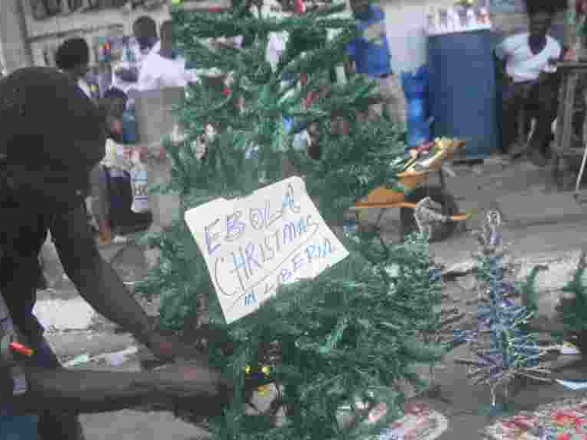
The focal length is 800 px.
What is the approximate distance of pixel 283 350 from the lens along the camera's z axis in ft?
6.37

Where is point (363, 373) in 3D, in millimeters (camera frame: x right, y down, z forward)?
(157, 347, 1808)

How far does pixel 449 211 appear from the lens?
5948 millimetres

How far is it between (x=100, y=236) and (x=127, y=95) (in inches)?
60.9

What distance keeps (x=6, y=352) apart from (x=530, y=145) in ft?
24.8

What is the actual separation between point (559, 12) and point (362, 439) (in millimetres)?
7776

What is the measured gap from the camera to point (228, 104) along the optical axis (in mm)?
2014

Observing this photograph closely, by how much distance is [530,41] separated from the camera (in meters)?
8.22

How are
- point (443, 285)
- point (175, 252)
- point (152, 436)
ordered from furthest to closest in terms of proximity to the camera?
1. point (152, 436)
2. point (443, 285)
3. point (175, 252)

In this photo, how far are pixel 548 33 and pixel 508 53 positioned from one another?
23.6 inches

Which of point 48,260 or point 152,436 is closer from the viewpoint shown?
point 152,436

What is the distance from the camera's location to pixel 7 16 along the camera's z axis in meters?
6.48

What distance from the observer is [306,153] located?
204 centimetres

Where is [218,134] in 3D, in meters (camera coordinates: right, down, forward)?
(-0.19, -0.22, 2.02)

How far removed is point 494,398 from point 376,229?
68.8 inches

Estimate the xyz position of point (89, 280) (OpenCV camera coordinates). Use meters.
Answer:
(-0.58, 0.17, 2.30)

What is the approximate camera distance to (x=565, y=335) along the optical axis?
3.75 metres

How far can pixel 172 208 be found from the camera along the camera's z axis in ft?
17.7

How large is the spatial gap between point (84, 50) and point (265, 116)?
563 centimetres

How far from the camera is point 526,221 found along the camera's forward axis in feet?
19.8

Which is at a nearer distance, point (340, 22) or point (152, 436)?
point (340, 22)

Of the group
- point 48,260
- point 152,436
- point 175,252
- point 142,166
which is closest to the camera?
point 175,252
